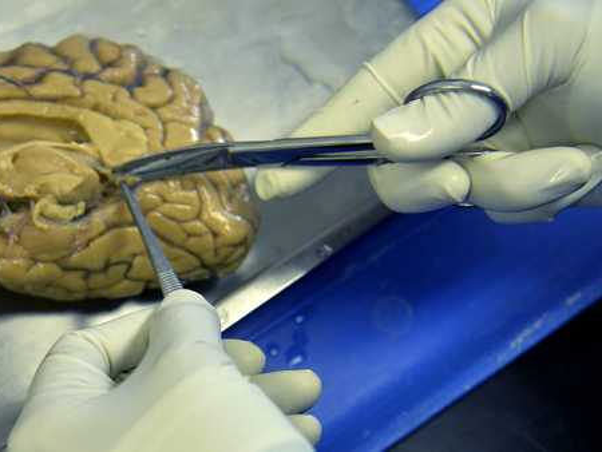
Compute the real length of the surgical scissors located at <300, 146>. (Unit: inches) 5.8 in
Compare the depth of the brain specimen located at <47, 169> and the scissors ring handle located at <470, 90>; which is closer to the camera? the scissors ring handle
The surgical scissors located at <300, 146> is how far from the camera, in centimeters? 42.1 cm
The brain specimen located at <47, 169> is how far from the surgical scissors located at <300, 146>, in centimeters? 11.3 cm
